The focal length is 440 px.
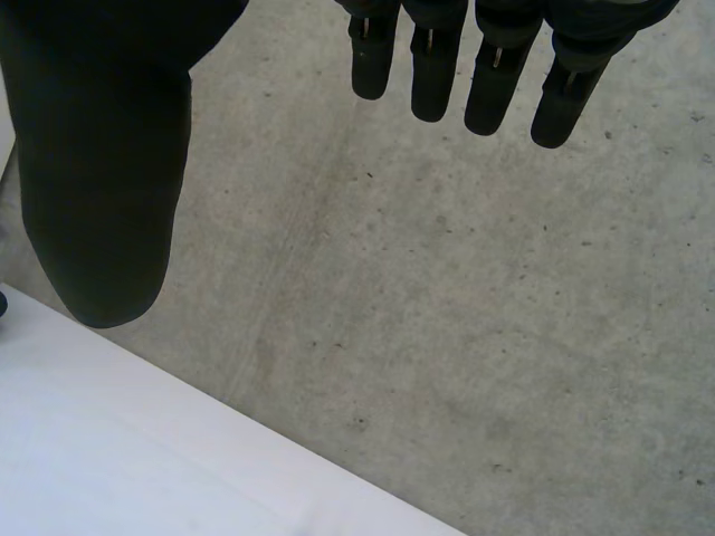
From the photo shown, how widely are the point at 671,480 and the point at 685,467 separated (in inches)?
0.97

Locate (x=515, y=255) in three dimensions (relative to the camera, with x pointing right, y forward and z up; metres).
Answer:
(0.230, 0.624, 0.013)

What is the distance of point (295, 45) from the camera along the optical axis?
705mm

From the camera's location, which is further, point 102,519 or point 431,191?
point 431,191

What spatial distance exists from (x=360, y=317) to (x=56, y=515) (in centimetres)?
41.8

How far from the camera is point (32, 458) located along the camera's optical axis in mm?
429

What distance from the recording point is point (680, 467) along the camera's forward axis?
571 millimetres

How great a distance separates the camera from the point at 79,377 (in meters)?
0.603

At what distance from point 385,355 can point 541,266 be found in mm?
257

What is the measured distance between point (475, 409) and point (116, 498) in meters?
0.454

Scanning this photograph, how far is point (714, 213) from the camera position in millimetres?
572

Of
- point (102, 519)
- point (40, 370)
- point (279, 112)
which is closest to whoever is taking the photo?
point (102, 519)

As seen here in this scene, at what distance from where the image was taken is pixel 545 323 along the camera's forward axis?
0.612 metres

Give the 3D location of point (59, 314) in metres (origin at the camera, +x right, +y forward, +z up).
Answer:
(-0.526, 0.781, -0.090)

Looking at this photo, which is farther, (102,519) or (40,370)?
(40,370)

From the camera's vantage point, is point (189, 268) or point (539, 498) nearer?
point (539, 498)

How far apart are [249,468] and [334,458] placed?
153mm

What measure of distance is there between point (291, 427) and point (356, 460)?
114mm

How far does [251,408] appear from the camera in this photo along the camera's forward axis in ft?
2.302

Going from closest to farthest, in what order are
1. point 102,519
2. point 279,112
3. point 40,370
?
point 102,519 < point 40,370 < point 279,112

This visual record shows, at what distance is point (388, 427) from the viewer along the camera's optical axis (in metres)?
0.654

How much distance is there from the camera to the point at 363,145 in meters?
0.677

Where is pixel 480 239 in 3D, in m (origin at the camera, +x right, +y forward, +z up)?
(0.183, 0.635, 0.036)
